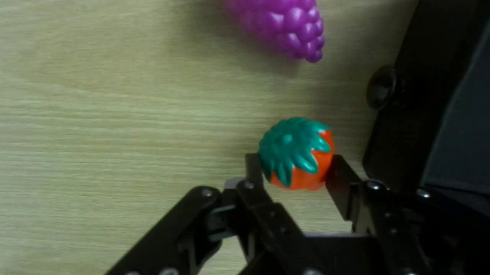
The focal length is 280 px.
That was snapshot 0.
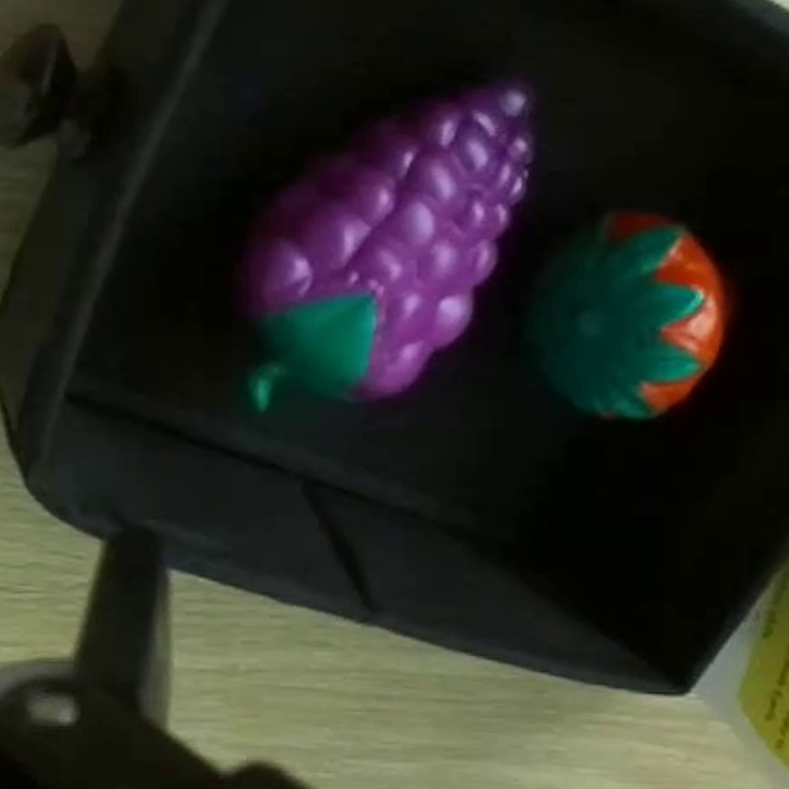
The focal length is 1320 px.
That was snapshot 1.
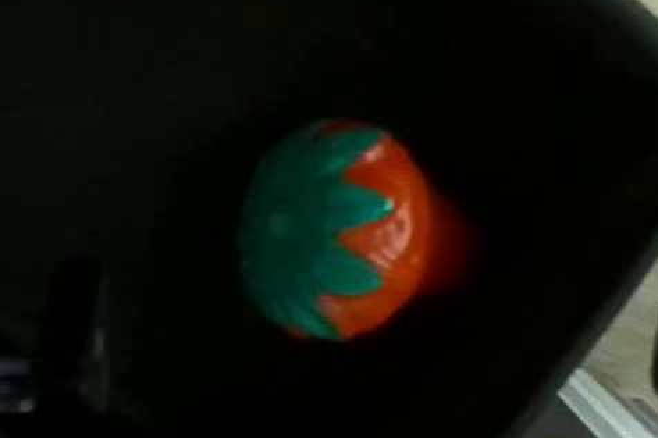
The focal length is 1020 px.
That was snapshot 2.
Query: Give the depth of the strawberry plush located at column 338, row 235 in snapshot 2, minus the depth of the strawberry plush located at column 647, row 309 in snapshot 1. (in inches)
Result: -3.4 in.
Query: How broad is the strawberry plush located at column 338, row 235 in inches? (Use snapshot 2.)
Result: 1.8 in.
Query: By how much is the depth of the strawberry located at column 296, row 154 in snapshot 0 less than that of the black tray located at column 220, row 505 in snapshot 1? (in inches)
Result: 5.3 in.
